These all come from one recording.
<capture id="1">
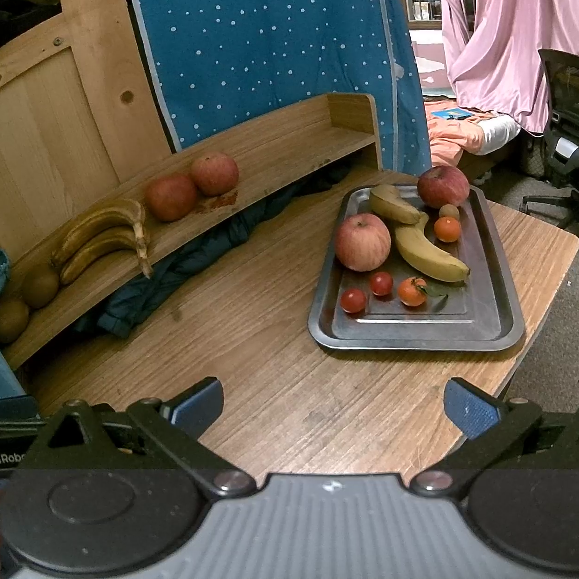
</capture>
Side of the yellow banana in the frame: right.
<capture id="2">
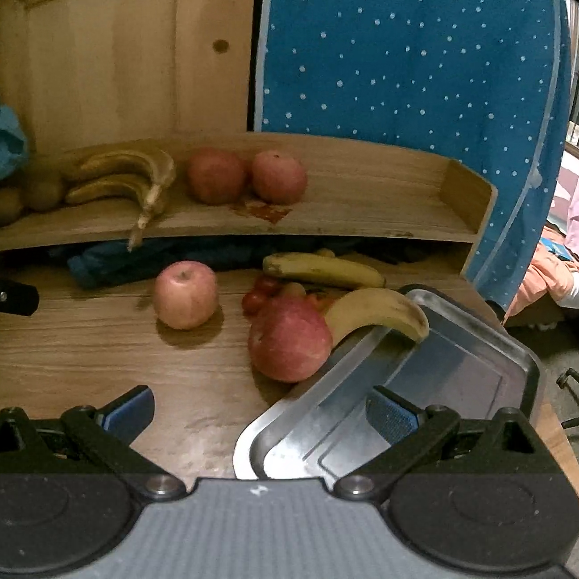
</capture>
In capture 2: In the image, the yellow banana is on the left.
